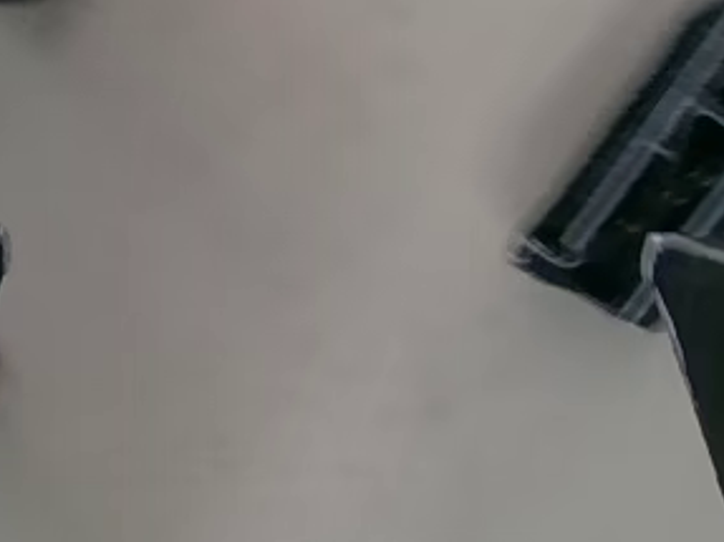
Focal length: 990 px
camera-to-surface at x=611, y=26 distance - 7.0 in
camera-to-surface at x=684, y=66 distance - 6.5 in
camera-to-surface at x=536, y=197 distance - 7.3 in
